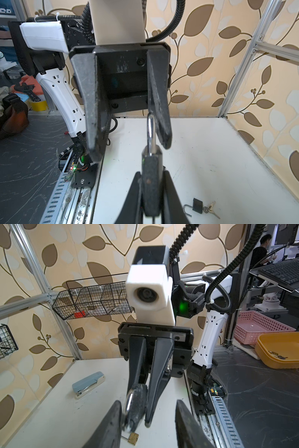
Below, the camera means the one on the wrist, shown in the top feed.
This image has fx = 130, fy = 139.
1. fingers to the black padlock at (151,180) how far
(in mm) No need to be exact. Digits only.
27
